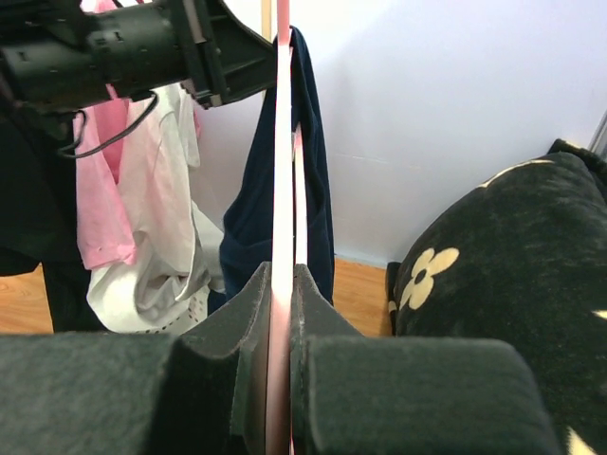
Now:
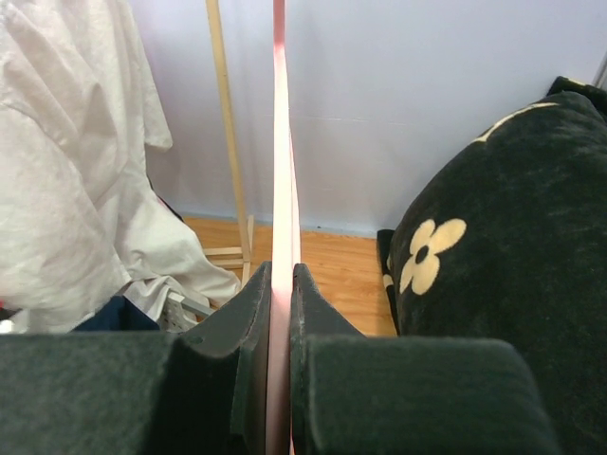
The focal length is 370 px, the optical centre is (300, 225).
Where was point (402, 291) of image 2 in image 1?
[401, 308]
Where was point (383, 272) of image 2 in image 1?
[389, 299]
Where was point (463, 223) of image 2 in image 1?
[457, 251]
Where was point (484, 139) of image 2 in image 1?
[485, 186]
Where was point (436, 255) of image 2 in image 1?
[432, 276]
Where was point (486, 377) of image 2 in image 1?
on the gripper
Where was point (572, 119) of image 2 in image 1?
[562, 175]
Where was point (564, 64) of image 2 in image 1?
[562, 129]
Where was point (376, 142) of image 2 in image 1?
[392, 181]
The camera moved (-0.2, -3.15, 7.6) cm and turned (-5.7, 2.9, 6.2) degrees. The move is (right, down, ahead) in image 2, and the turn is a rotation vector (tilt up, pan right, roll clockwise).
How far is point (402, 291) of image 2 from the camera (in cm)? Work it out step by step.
In image 1: (401, 308)
Lens distortion: small
Corrected for the turn = (401, 308) rotated by (5.7, -2.9, -6.2) degrees = (386, 259)
Shift in y = 259 - 291 = -32 px
Pixels from centre = 259 - 225 = 34 px
Depth = (focal length * move down - pixels from centre * move ahead) / shift = (370 * (-3.15) - 34 * 7.6) / (-32) = (-1165.5 - 258.4) / (-32) = -1423.9 / (-32) = 44.5 cm
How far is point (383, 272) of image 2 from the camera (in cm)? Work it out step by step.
In image 1: (389, 299)
Lens distortion: small
Corrected for the turn = (389, 299) rotated by (5.7, -2.9, -6.2) degrees = (374, 252)
Shift in y = 252 - 272 = -20 px
Pixels from centre = 252 - 225 = 27 px
Depth = (focal length * move down - pixels from centre * move ahead) / shift = (370 * (-3.15) - 27 * 7.6) / (-20) = (-1165.5 - 205.2) / (-20) = -1370.7 / (-20) = 68.5 cm
